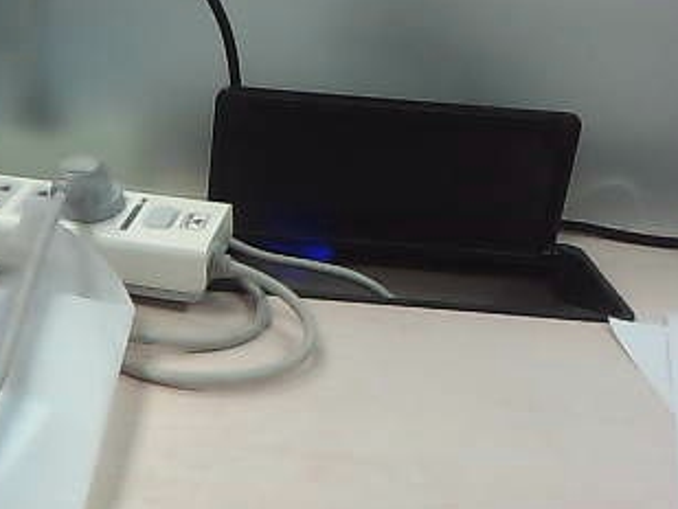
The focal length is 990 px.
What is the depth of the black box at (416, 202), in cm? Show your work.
Physical span ≈ 22.6 cm
Edges: (210, 186), (560, 214)
Span in the image = √((560 - 210)² + (214 - 186)²) = 351 px
Distance from the camera = focal length · physical span / span in the image = 990 · 22.6 / 351 = 63.7 cm
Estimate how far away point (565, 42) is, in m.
0.628
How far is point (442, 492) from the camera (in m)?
0.402
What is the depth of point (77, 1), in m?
0.628
